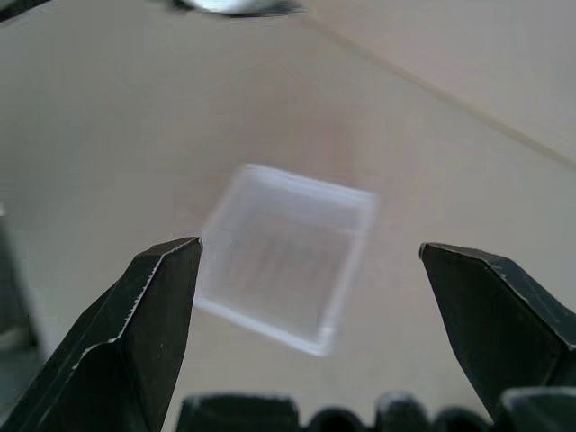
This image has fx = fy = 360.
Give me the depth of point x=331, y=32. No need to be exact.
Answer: Estimated at 43 cm.
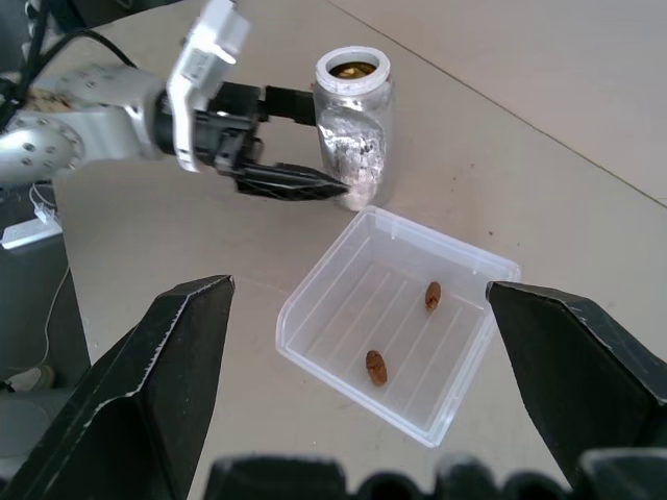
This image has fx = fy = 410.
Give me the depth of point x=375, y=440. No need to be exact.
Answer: Estimated at 23 cm.
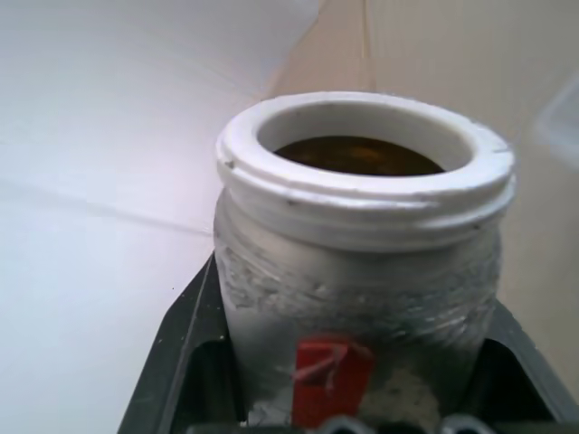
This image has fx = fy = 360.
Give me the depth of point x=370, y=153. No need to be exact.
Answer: Estimated at 7 cm.
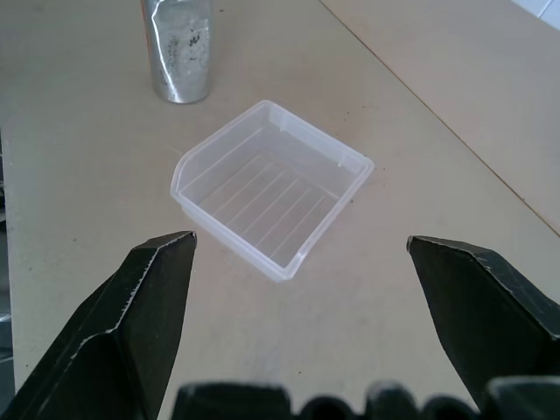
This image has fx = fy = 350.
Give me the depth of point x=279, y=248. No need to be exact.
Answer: Estimated at 26 cm.
